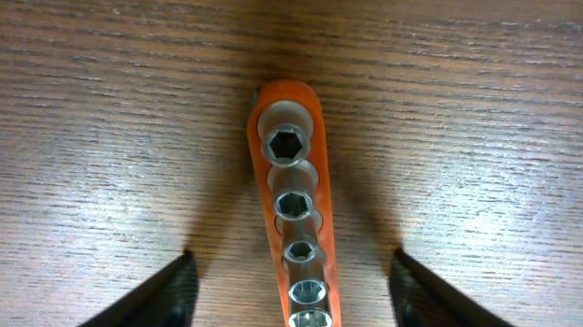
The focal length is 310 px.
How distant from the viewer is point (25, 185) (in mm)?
84

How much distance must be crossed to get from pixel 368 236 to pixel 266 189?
0.04m

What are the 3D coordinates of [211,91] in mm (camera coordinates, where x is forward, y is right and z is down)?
(70, -19, -17)

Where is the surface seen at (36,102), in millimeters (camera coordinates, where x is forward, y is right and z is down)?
(72, -61, -15)

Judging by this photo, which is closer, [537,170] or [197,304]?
[537,170]

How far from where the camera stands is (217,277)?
100mm

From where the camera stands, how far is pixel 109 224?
0.09 metres

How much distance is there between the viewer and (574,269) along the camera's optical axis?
0.09m

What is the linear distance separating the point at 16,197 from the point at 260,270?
0.240ft

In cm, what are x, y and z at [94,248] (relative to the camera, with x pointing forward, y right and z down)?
(9.5, -6.1, 2.6)

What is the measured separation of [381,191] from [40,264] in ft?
0.36

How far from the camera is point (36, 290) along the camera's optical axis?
0.10 metres

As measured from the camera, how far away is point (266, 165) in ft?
0.22

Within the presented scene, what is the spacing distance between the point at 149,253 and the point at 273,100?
6.7cm

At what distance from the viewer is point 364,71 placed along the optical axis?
0.07m

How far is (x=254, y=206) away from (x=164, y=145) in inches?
1.13

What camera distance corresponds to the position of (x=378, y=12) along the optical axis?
61 millimetres

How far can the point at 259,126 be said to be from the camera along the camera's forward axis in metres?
0.06

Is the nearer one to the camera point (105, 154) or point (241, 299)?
point (105, 154)

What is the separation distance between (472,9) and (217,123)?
0.198ft

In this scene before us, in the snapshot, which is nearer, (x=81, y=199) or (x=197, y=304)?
(x=81, y=199)
